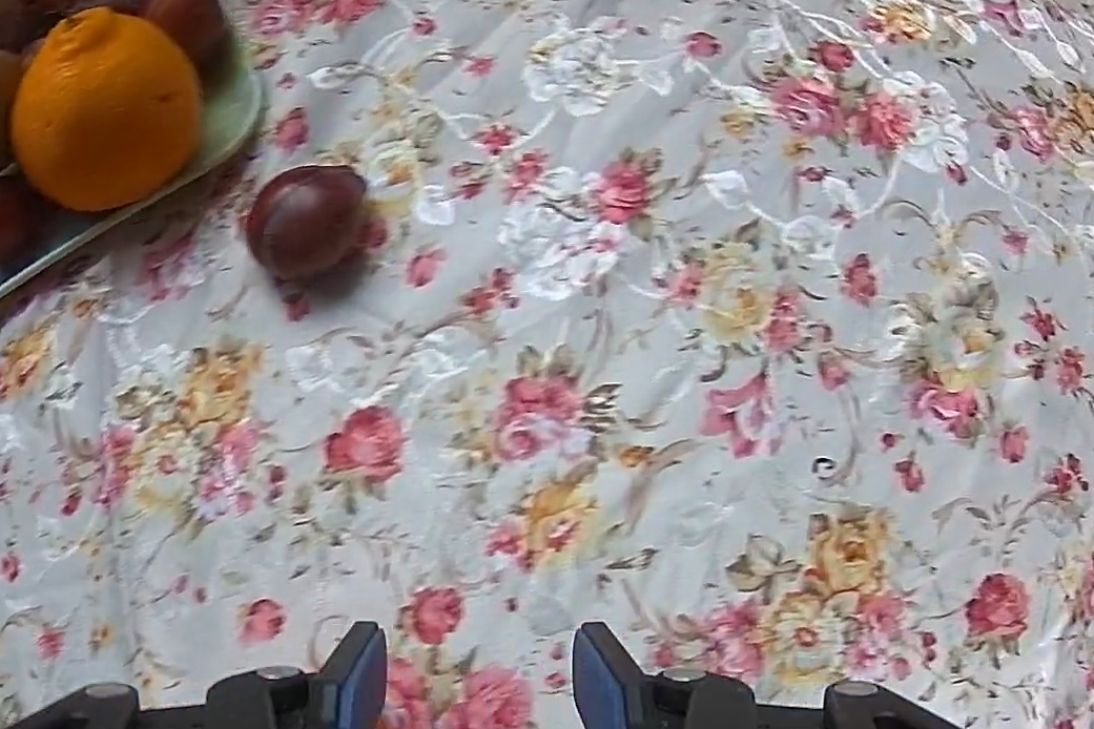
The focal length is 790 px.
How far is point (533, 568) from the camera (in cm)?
22.5
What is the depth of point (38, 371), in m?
0.25
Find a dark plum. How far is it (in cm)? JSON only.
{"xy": [310, 219], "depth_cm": 22.5}
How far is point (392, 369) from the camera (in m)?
0.24
